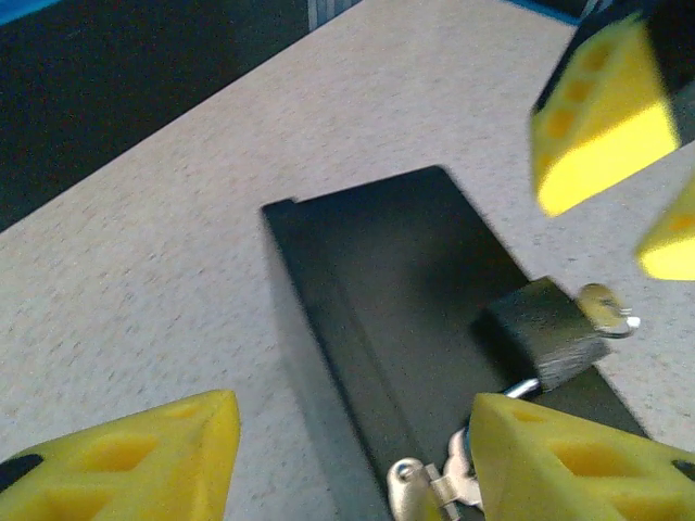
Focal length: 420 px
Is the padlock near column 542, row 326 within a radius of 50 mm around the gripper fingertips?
No
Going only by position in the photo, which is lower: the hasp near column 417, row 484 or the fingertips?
The hasp near column 417, row 484
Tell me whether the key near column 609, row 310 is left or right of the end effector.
right
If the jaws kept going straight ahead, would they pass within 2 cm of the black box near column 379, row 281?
Yes
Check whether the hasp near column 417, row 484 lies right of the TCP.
Yes
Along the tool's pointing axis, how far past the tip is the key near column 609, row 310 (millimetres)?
56
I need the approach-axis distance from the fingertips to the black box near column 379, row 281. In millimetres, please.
66
